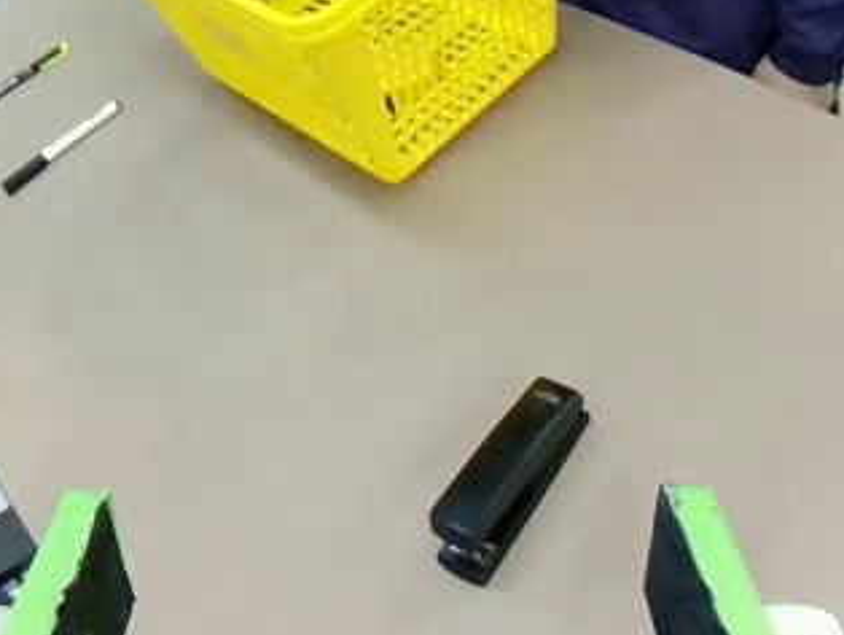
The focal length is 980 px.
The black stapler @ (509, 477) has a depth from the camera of 502 mm.
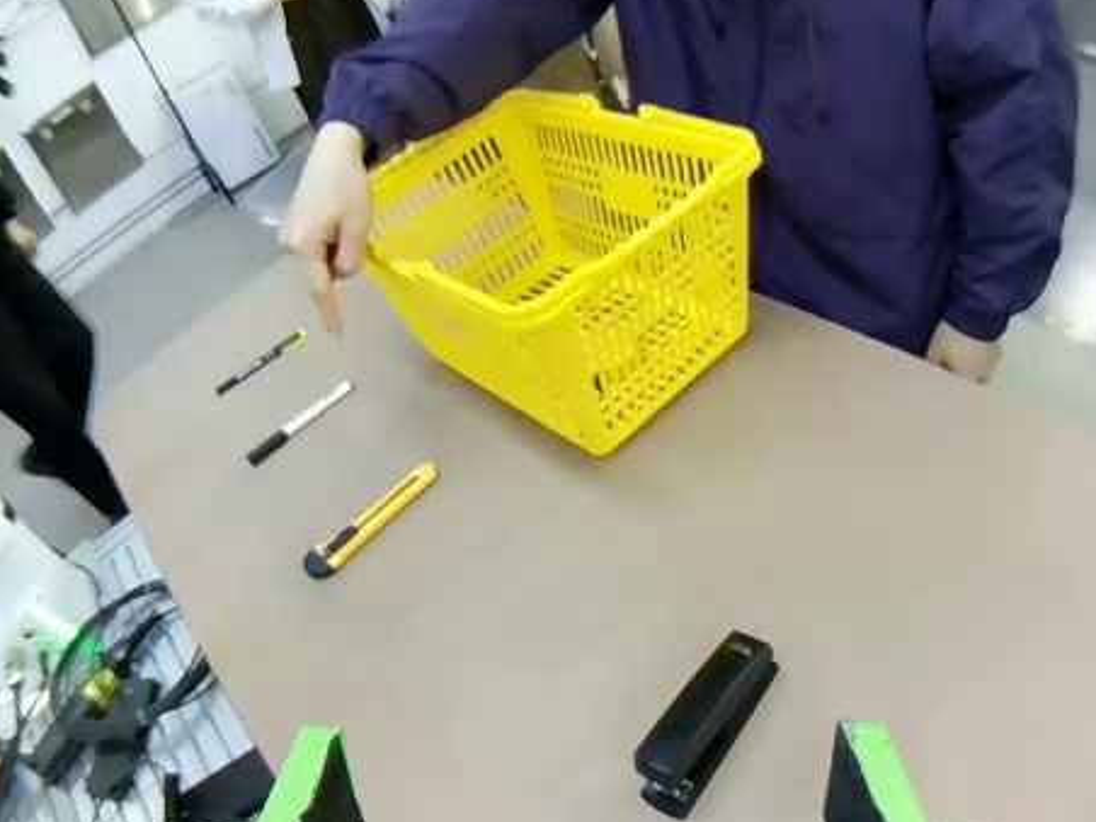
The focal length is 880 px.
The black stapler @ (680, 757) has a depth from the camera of 487 mm.
